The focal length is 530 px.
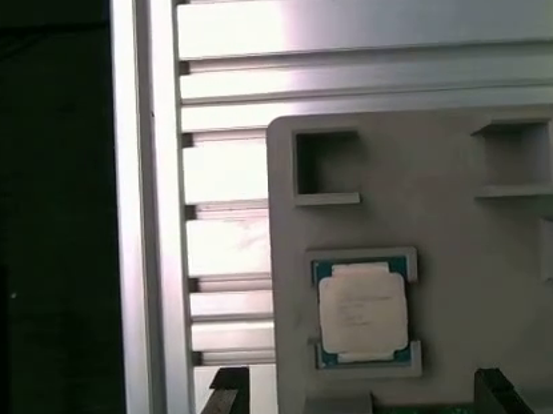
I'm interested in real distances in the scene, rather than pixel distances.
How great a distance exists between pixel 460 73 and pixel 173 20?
6.34 inches

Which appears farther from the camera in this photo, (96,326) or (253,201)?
(96,326)

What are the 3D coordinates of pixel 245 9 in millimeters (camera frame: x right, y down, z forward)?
(-17, -109, 289)

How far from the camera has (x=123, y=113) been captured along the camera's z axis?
298mm

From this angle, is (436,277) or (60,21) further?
(60,21)

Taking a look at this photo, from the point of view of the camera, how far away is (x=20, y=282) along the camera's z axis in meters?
1.20

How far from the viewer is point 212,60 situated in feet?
0.96

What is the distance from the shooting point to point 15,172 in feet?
3.95

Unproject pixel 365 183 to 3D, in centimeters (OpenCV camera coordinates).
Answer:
(4.7, -1.3, 27.7)

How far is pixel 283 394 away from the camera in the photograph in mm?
284

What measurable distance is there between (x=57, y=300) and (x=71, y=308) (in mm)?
34

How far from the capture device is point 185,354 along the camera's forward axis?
0.979 ft

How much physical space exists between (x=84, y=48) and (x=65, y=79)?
7.8cm

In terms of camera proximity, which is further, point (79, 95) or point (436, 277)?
point (79, 95)

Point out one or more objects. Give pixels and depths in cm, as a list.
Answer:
- grey tray (493, 250): 26.9 cm
- cpu (363, 310): 26.3 cm

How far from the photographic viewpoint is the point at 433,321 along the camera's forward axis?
274 mm

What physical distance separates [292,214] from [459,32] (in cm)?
13.4

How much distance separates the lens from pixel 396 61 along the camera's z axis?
0.28 m
